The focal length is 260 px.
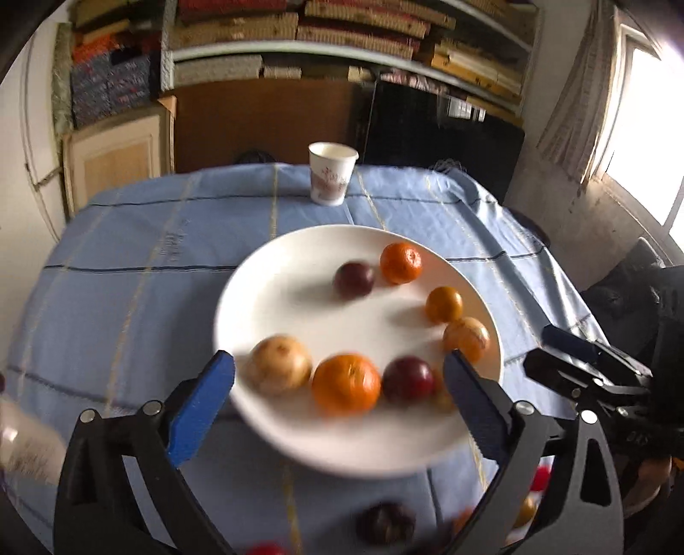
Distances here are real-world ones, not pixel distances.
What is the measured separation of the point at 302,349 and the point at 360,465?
0.297ft

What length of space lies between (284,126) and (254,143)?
152 mm

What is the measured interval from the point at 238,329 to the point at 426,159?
124.6 cm

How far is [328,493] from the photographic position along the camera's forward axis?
0.469ft

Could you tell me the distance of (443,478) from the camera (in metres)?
0.155

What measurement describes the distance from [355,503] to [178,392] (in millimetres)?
152

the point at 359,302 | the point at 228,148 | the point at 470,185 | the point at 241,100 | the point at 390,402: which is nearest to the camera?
the point at 390,402

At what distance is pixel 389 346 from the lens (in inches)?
9.27

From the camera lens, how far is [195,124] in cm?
86.0

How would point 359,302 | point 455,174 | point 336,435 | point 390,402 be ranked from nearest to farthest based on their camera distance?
1. point 336,435
2. point 390,402
3. point 359,302
4. point 455,174

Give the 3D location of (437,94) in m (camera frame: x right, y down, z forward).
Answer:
(0.449, -0.854, 0.915)

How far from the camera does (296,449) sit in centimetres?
13.4

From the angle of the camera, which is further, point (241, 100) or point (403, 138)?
point (403, 138)

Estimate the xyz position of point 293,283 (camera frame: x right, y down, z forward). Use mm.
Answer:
(-45, 1, 262)

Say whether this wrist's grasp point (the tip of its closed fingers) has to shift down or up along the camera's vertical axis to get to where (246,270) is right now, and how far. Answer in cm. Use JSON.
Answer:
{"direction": "up", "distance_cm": 4.6}

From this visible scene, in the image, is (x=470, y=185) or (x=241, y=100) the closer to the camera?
(x=470, y=185)

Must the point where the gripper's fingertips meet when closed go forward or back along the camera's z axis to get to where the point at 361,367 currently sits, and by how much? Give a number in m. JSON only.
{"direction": "forward", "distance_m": 0.038}

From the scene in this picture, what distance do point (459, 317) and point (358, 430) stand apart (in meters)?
0.147

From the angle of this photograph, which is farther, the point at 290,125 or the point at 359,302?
the point at 290,125

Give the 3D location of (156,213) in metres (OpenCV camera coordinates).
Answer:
(-0.283, -0.106, 0.329)

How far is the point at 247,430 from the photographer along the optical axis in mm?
167

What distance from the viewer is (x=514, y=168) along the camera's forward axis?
1.228 m

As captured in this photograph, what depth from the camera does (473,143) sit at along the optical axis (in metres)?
1.107

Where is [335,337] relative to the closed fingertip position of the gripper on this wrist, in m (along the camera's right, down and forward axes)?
(-0.003, 0.016, 0.105)

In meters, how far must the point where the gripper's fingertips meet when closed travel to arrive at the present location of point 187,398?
0.078

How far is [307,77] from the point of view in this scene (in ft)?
3.109

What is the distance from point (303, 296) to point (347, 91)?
3.573ft
